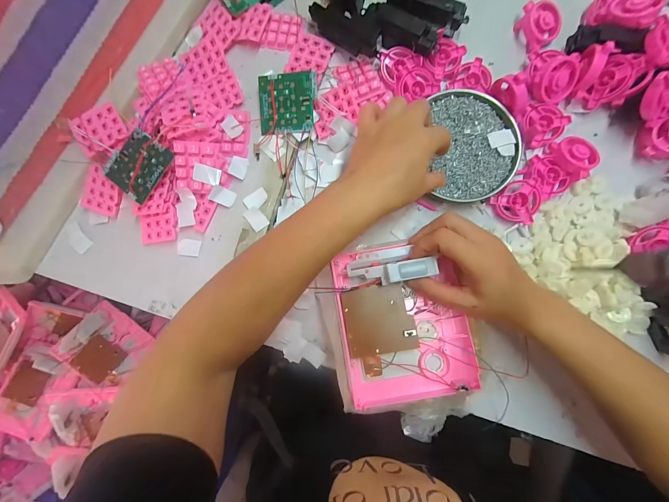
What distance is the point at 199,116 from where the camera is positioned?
0.34 metres

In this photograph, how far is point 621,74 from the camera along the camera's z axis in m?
0.33

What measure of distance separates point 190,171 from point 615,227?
0.51 meters

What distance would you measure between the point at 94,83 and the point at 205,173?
7.53 inches

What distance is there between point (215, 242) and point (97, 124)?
0.660 ft

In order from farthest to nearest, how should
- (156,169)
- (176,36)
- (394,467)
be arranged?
(176,36), (156,169), (394,467)

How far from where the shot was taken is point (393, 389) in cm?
31.0

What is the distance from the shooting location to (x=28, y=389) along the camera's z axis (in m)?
0.59

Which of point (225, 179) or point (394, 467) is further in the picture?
point (225, 179)

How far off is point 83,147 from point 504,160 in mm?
509

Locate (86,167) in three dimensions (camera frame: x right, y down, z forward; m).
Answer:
(-0.310, -0.104, 0.359)

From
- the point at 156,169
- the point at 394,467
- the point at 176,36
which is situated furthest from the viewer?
the point at 176,36

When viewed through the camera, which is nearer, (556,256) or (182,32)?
(556,256)

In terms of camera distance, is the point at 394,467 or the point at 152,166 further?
the point at 152,166

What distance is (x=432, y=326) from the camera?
31.7 cm

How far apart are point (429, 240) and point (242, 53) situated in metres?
0.35

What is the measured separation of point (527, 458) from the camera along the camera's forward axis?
81.3 cm

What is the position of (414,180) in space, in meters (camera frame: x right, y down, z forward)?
(0.075, -0.066, 0.270)

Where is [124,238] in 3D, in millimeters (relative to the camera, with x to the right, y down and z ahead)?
(-275, -17, 376)

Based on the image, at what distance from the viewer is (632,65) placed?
0.32m

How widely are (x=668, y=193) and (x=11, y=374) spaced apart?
3.642ft

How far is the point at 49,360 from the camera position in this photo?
1.845 ft

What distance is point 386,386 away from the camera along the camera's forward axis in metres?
0.31
